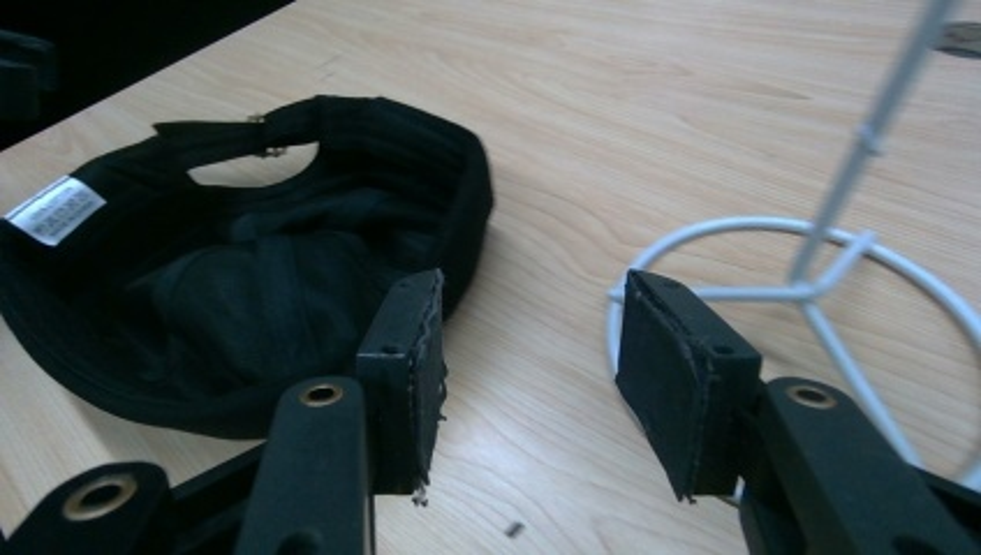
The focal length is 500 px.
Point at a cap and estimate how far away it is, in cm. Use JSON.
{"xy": [211, 278], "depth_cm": 21.2}
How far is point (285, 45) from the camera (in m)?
0.45
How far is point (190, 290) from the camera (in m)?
0.21
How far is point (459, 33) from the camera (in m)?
0.41
